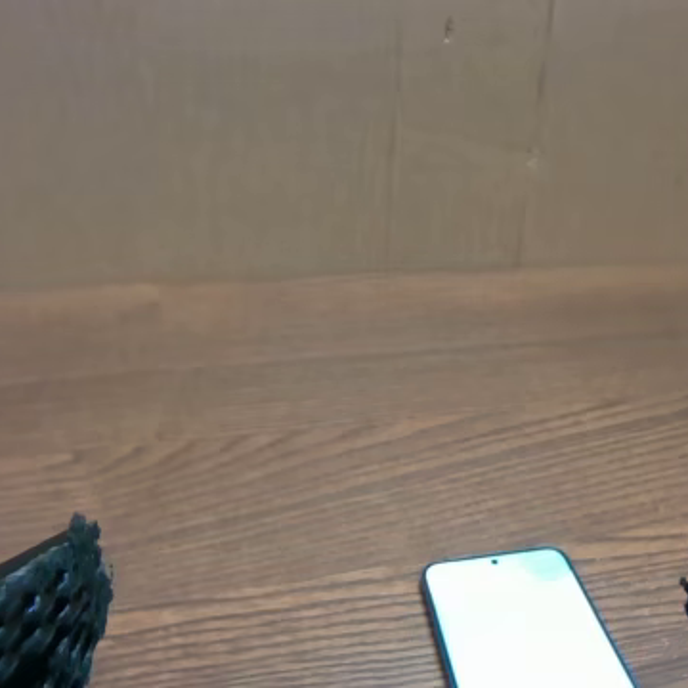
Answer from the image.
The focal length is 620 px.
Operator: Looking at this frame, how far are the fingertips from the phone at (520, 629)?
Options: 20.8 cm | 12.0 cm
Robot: 20.8 cm
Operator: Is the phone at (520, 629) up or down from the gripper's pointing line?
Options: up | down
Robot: down
